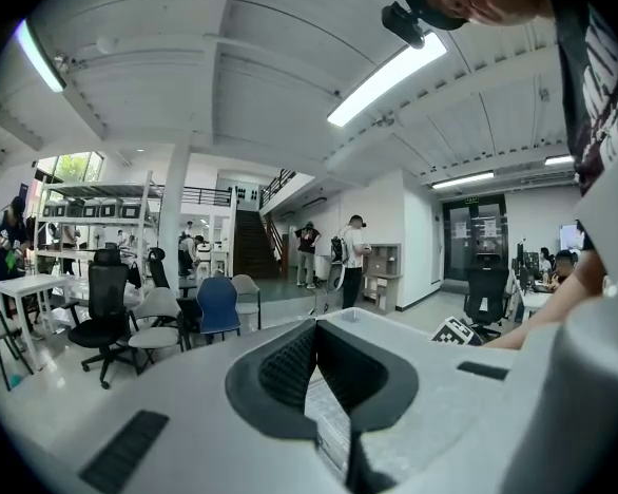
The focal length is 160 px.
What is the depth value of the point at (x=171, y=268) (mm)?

Roughly 1749 mm

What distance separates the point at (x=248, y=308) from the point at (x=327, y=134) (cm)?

Roughly 259.5 cm

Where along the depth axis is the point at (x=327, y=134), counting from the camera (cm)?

Roughly 201.3 cm

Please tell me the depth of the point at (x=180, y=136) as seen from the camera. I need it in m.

Roughly 1.649 m

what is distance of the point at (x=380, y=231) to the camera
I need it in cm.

Roughly 309.2 cm

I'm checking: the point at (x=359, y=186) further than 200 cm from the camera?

Yes

